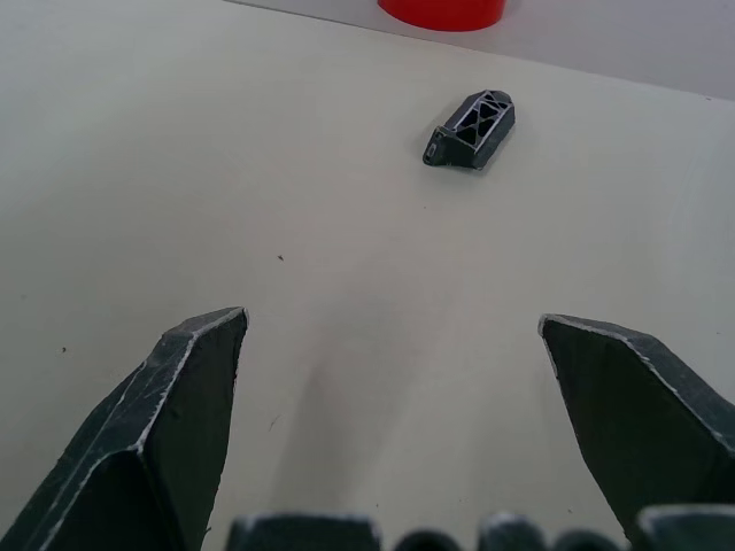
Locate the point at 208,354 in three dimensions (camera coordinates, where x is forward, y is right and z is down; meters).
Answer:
(0.078, -0.028, 0.015)

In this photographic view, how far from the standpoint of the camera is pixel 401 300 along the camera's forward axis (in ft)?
0.51

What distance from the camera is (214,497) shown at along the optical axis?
7.7 cm

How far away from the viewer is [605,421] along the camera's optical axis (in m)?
0.08

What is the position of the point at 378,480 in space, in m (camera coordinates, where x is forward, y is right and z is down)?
(0.119, 0.002, 0.056)

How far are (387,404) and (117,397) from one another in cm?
8.3

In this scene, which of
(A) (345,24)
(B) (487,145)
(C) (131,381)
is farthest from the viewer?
(A) (345,24)

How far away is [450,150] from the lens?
0.644ft

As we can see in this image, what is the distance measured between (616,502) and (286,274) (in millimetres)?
115

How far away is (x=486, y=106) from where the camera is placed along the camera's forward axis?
20.6 centimetres

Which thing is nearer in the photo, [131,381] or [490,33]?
[131,381]

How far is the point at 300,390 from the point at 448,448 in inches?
1.78

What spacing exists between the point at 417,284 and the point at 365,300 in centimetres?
2.0

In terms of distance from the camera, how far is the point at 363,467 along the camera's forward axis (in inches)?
4.76

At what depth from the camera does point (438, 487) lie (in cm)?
11.7

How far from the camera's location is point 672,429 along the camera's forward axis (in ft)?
0.21

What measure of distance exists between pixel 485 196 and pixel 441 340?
7.4 centimetres

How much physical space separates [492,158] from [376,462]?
0.14 metres

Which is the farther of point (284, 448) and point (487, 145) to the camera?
point (487, 145)

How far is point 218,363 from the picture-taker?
0.08m

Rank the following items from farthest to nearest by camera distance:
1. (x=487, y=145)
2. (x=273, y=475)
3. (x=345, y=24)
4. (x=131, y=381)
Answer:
(x=345, y=24), (x=487, y=145), (x=273, y=475), (x=131, y=381)

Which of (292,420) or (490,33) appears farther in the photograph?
(490,33)

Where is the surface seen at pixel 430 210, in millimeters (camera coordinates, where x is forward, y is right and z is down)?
(183, 24, -24)
